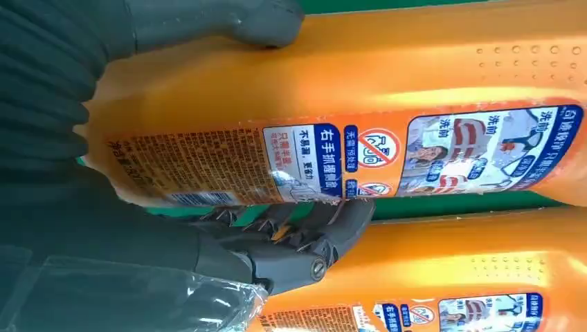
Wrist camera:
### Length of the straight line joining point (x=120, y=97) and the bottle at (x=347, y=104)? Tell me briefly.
roughly 8.0 cm

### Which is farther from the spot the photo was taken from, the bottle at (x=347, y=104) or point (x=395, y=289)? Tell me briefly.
Looks like point (x=395, y=289).

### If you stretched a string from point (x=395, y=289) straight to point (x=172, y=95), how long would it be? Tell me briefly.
Around 13.7 cm.

